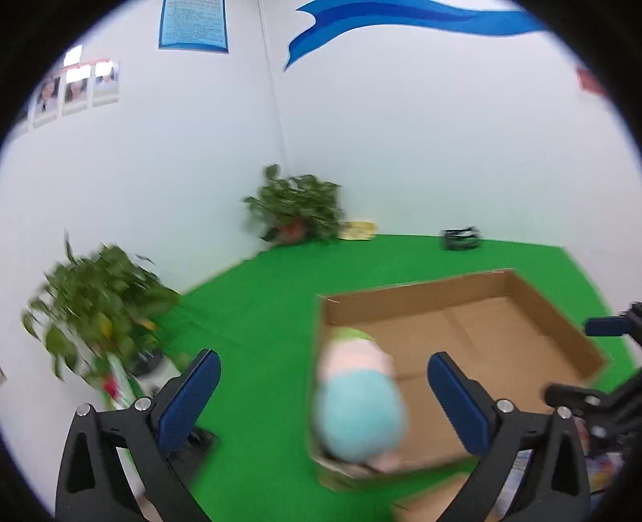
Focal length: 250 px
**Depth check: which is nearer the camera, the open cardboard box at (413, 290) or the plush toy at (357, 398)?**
The plush toy

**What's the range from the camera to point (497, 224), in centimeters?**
About 77.7 cm

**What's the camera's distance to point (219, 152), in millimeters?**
About 911 mm

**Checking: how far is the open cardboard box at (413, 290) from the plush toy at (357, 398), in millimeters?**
About 301 mm

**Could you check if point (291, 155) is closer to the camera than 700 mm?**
No

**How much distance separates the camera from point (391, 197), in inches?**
About 39.6 in

